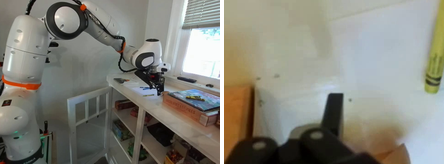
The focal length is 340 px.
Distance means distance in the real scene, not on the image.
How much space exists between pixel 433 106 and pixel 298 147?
0.118m

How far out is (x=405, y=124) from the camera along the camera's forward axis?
217 millimetres

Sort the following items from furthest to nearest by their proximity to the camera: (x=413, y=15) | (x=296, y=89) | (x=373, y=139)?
(x=373, y=139), (x=296, y=89), (x=413, y=15)

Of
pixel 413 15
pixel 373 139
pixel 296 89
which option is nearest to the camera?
pixel 413 15

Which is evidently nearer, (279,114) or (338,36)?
(338,36)

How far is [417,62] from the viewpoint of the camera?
0.181 m

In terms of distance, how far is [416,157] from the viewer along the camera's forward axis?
0.246 metres

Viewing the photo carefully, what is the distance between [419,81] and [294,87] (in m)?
0.071

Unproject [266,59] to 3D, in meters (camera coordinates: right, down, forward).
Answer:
(-0.033, -0.011, 0.168)

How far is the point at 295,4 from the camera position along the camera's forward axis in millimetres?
149

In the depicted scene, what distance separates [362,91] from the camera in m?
0.192

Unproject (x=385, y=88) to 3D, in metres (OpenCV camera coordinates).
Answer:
(0.030, 0.004, 0.192)

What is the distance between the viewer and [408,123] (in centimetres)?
21.7

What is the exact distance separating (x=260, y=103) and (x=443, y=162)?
15.1cm

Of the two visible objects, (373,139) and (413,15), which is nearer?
(413,15)

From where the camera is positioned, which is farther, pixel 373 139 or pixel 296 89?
pixel 373 139

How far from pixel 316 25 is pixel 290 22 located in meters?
0.012

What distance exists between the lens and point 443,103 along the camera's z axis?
0.684 ft

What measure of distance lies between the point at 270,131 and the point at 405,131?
0.287ft

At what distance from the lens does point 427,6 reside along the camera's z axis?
6.20 inches

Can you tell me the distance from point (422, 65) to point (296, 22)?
7.4 cm

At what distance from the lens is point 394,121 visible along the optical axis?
0.214 metres

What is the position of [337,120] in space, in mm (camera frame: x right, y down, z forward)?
(2, 15, 133)
